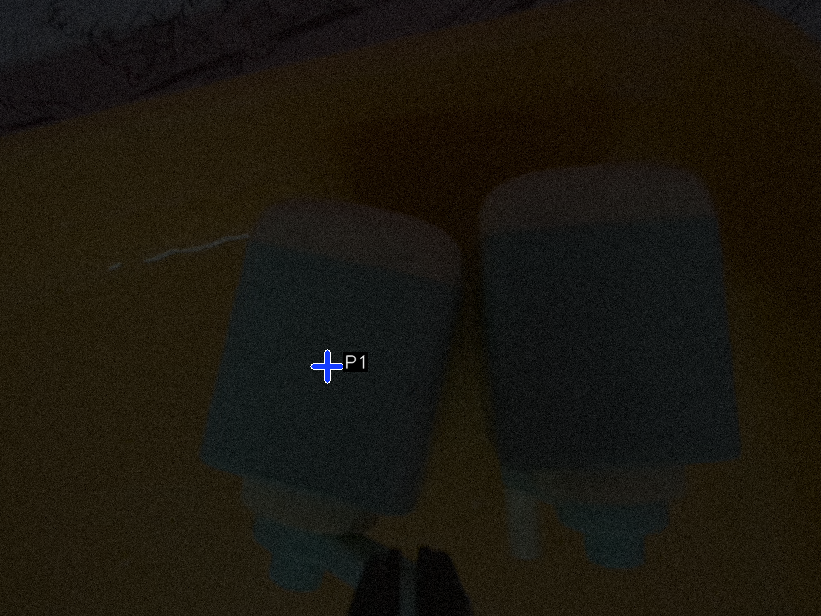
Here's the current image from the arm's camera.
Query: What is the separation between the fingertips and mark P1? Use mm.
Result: 48
